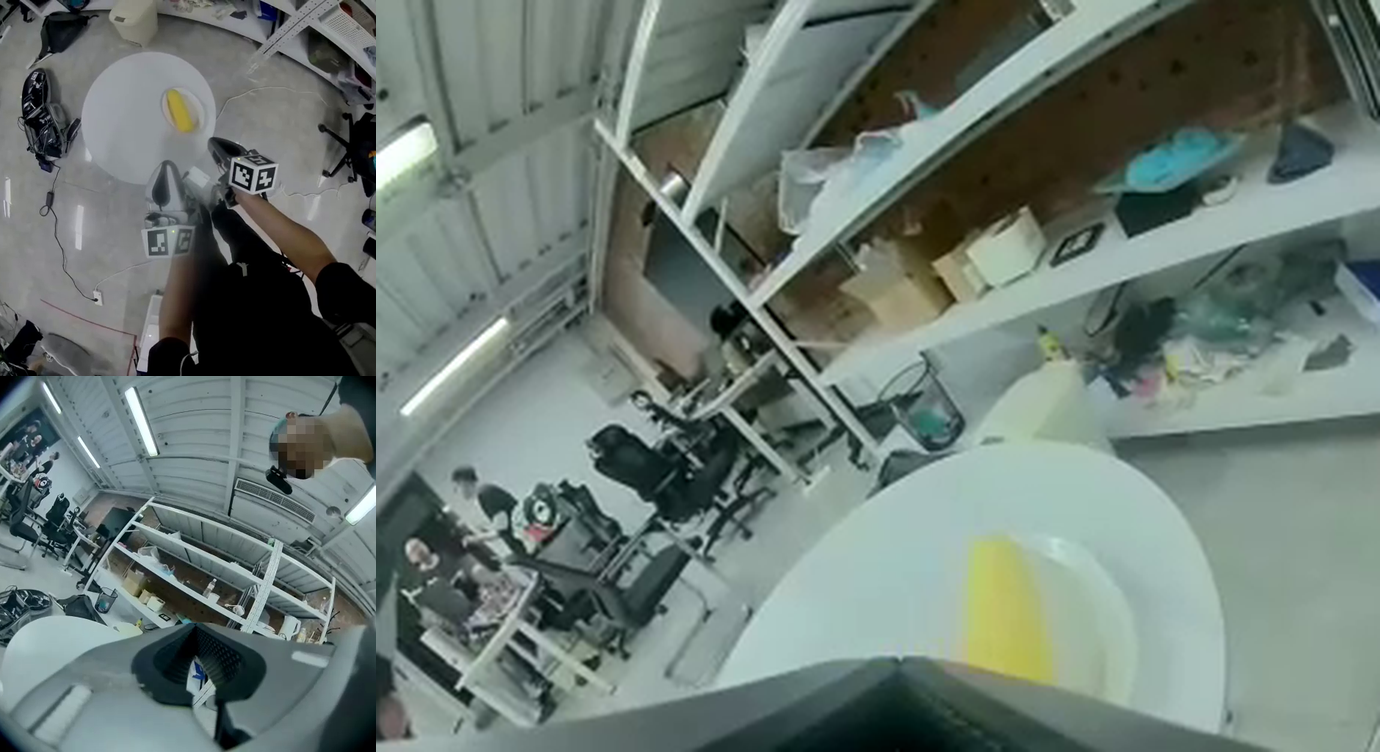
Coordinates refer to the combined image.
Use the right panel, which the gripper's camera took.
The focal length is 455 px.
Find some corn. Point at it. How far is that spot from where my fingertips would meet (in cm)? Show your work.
Where the fingertips would meet: at (875, 653), depth ≈ 10.7 cm
Corn: at (1005, 600), depth ≈ 27.0 cm
Ahead = object depth - fingertip depth = 27.0 - 10.7 = 16.3 cm
Right of the fingertips ≈ 7.0 cm
Down from the fingertips ≈ 4.6 cm
Straight-line distance = √(ahead² + right² + down²) = √(16.3² + 7.0² + 4.6²) = 18.3 cm
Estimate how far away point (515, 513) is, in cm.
248.2
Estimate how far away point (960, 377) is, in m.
1.887
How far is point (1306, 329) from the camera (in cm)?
85.8
